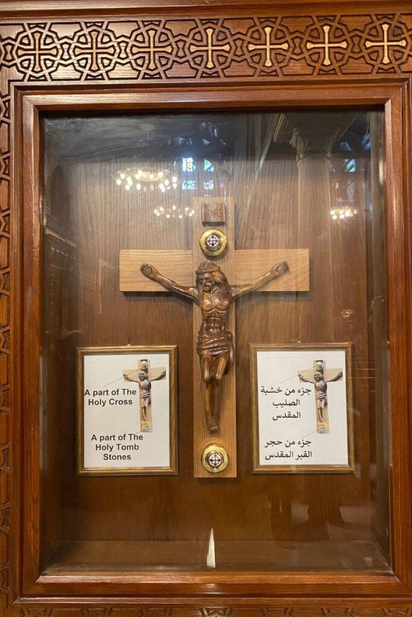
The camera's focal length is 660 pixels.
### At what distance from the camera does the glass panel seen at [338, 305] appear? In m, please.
About 1.39 metres

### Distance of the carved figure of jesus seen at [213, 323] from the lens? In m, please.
About 1.39 metres

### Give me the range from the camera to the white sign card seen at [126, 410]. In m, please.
About 1.38 metres

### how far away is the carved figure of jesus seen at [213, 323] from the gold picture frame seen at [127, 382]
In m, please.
About 0.22 metres

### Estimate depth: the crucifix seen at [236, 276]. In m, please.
About 1.40 metres

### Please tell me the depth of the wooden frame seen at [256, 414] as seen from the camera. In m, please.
About 1.38 metres

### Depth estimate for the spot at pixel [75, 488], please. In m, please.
About 1.39 metres

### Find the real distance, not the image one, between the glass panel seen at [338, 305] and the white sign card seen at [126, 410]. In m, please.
About 0.50 metres

